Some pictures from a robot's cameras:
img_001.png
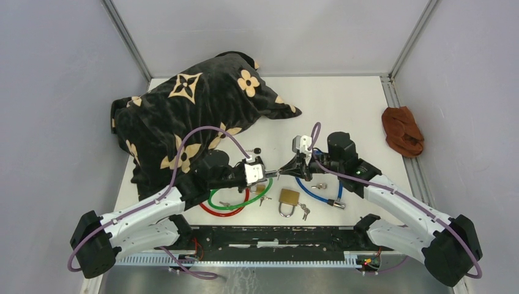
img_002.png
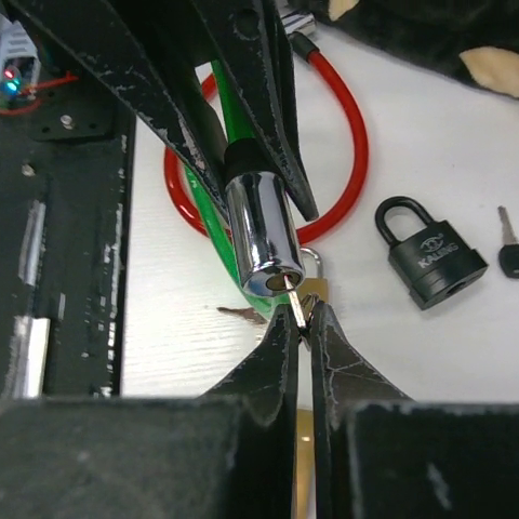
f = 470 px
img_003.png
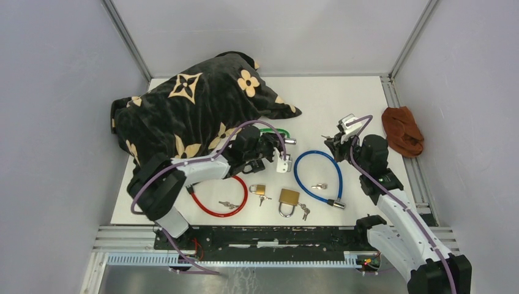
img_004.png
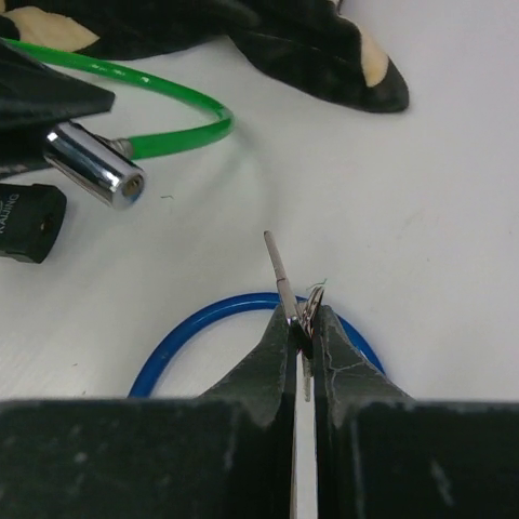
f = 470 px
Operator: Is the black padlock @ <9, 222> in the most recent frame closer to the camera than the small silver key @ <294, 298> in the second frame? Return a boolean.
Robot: false
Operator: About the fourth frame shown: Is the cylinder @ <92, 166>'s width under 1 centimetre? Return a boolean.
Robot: false
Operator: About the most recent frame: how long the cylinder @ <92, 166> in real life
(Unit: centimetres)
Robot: about 4.6 centimetres
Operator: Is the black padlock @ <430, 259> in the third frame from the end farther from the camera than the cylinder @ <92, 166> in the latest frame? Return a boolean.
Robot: true
